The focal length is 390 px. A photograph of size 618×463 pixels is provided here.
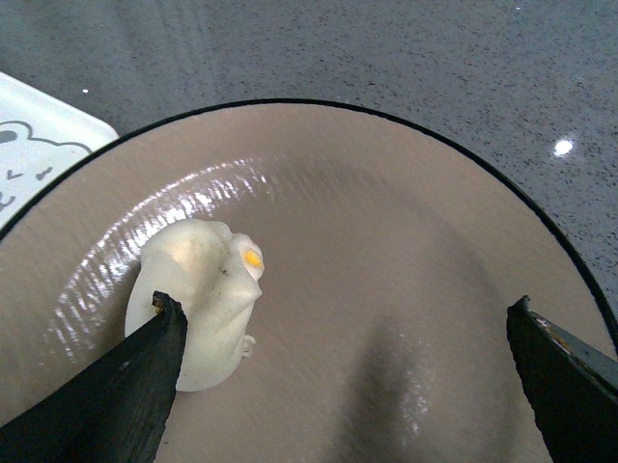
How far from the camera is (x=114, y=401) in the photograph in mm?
69

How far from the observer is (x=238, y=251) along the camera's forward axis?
0.132 m

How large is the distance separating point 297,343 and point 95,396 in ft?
0.285

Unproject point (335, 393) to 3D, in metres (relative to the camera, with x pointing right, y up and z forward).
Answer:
(0.009, -0.055, 0.135)

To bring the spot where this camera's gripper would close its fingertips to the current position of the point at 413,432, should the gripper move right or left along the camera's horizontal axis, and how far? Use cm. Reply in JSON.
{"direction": "right", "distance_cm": 2.6}

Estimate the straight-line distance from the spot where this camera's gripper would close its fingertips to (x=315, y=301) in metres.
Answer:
0.054

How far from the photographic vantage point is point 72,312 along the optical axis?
0.467 ft

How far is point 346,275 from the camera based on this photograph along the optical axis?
161 mm

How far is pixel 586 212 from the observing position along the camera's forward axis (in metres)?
0.208

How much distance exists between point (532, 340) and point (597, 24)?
370 mm

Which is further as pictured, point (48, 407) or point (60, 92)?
point (60, 92)

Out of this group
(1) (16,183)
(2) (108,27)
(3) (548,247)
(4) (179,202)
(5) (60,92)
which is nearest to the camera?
(3) (548,247)

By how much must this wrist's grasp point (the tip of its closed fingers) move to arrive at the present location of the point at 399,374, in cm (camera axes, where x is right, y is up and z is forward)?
(2.4, -2.8, 3.7)

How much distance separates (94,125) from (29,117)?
5.9 cm

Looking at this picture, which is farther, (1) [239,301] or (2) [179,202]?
(2) [179,202]

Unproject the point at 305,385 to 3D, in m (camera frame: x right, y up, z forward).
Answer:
(-0.001, -0.053, 0.137)

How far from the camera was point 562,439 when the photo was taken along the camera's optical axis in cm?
8.0

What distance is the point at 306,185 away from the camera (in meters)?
0.182

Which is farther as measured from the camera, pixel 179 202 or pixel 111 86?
pixel 111 86

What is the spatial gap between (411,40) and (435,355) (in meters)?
0.269

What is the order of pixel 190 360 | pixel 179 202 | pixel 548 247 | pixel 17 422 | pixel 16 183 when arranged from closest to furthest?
pixel 17 422, pixel 190 360, pixel 548 247, pixel 179 202, pixel 16 183

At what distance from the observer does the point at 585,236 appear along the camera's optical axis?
0.199 meters

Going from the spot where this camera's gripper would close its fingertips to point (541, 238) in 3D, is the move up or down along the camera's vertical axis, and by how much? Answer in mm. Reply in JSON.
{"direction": "up", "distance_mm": 21}

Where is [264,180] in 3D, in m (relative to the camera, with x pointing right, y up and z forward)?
(-0.021, 0.027, 0.182)

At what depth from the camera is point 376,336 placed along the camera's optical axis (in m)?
0.147

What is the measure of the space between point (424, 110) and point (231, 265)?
19.2 cm
